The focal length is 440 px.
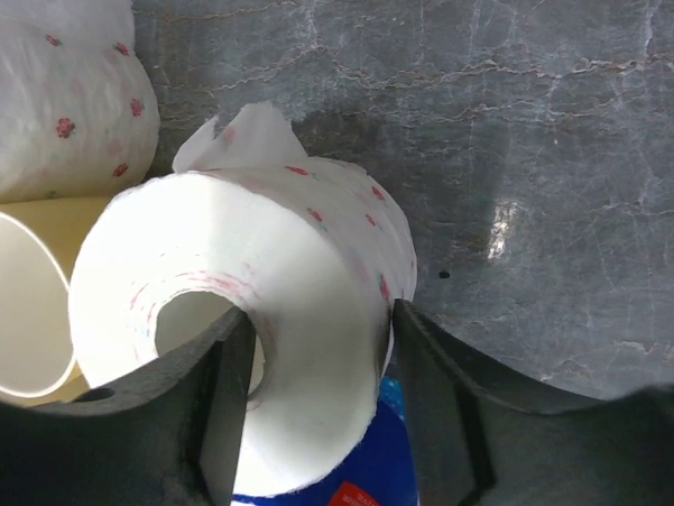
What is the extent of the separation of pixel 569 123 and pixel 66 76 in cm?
22.6

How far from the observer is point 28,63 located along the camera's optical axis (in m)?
0.17

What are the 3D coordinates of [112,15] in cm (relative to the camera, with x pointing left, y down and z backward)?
(12.2, -12.9, -23.3)

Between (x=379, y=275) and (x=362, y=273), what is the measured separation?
0.02 meters

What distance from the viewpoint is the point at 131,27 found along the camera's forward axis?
24.1 centimetres

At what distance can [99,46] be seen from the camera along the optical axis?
21.4 cm

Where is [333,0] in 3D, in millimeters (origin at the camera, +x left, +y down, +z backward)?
(2, -123, -210)

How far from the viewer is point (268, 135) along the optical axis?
16.8 centimetres

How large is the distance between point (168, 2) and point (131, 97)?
0.06 m

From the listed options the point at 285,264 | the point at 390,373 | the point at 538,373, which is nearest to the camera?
the point at 285,264

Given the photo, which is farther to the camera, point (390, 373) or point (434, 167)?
point (390, 373)

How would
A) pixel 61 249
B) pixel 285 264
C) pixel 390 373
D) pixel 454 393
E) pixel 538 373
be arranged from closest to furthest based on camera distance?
1. pixel 454 393
2. pixel 285 264
3. pixel 61 249
4. pixel 538 373
5. pixel 390 373

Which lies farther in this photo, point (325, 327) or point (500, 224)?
point (500, 224)

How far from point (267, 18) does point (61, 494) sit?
0.23 m

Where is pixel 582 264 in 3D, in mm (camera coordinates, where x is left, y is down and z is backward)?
(-117, 5, -209)

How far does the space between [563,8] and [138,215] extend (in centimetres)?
19.2

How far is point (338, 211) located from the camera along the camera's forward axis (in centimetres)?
14.3

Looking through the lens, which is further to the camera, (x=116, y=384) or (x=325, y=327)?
(x=325, y=327)

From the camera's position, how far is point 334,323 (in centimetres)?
12.3

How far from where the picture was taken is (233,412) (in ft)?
0.38

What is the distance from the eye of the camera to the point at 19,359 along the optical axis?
196mm

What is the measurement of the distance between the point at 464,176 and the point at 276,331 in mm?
132

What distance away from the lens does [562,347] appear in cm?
22.1
